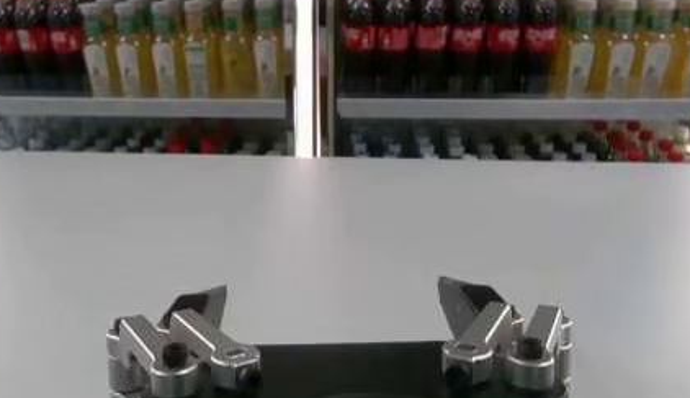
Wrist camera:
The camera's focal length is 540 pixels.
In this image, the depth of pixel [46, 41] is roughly 109 centimetres.
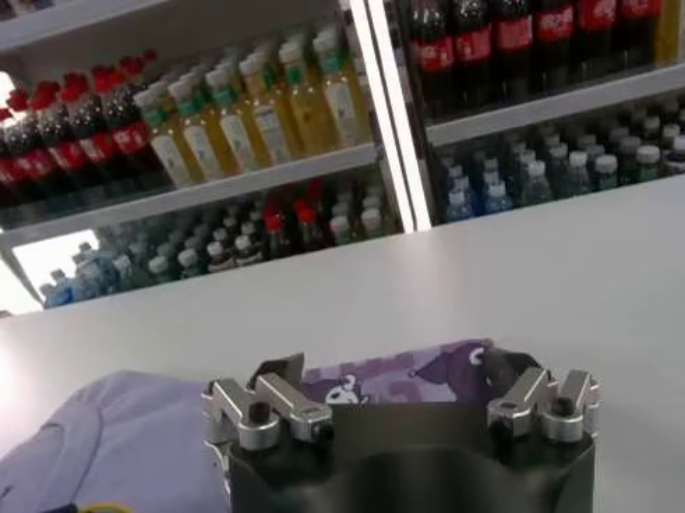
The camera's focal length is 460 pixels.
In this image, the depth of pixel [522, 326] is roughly 26 centimetres.
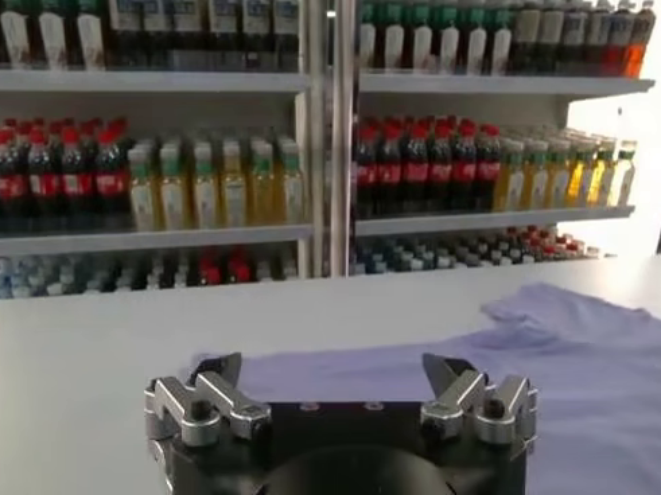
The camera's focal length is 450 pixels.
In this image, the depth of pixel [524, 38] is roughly 118 centimetres.
